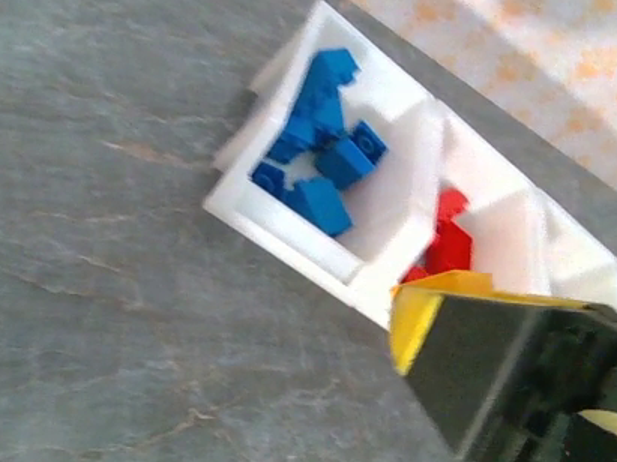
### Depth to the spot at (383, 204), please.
Around 41.4 cm

